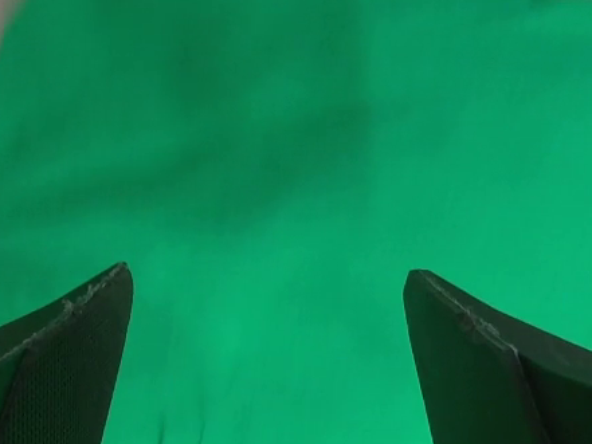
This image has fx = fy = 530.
Tell me how far into the scene the surface at (85, 400) sits, measured from the camera.
roughly 10.9 cm
Is the surface at (159, 424) less than 15 cm from the camera?
no
Compute the norm of the vector from the surface at (579, 326) to the surface at (489, 213).
roughly 9.7 cm
Of the surface at (489, 213) and the surface at (251, 167), which is a longer way from the camera?
the surface at (489, 213)
The surface at (44, 208) and the surface at (81, 377): which one is nearer to the camera?
the surface at (81, 377)
For this image, determine the depth of the surface at (579, 326).
roughly 29.1 cm
Straight-line distance, the surface at (44, 208) to the surface at (85, 400)?
roughly 12.1 cm
The surface at (81, 377) and the surface at (251, 167): distance?
roughly 12.5 cm
